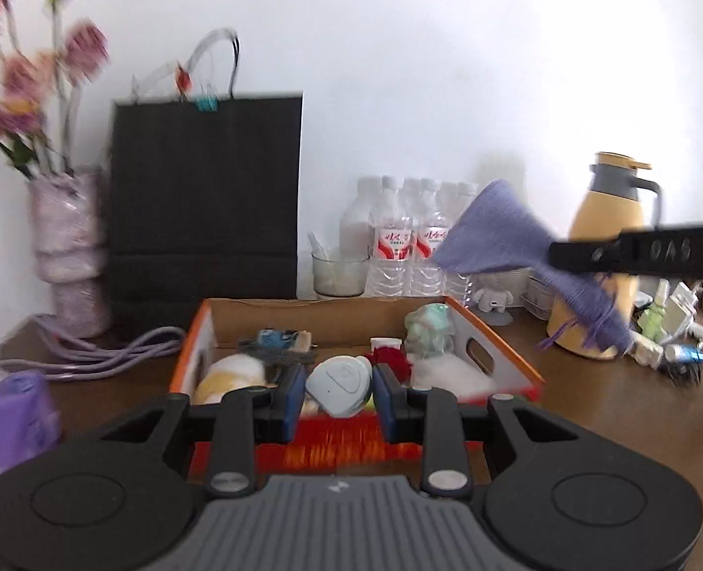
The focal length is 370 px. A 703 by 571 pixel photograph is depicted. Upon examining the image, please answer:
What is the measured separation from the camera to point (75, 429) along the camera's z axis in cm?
26.9

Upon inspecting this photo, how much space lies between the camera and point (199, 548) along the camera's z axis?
0.041 metres

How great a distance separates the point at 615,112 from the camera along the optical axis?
58.0 cm

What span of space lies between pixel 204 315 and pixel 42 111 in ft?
1.037

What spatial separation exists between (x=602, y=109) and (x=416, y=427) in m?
0.796

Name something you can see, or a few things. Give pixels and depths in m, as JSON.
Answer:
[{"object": "brown wooden table", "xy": [615, 411], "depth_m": 0.351}, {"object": "yellow flask", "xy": [610, 217], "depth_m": 0.428}, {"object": "cloth", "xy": [497, 236], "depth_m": 0.206}, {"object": "black paper bag", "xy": [206, 195], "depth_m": 0.405}, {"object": "small white gadget", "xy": [340, 386], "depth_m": 0.129}, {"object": "red cardboard box", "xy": [506, 355], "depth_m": 0.359}]

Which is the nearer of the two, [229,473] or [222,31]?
[229,473]

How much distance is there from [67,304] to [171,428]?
48.2 centimetres

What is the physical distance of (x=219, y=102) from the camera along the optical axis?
1.253ft

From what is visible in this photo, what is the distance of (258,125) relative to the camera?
390mm

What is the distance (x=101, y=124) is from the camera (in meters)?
0.425

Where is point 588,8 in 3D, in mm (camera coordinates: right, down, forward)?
(500, -571, 490)

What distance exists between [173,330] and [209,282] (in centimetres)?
7.5

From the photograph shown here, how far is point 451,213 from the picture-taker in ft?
1.816

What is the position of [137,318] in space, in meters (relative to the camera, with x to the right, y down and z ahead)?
(-0.276, 0.044, 0.425)

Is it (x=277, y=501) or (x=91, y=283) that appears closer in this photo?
(x=277, y=501)

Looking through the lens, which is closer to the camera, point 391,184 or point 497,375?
point 497,375

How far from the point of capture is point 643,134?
611 mm
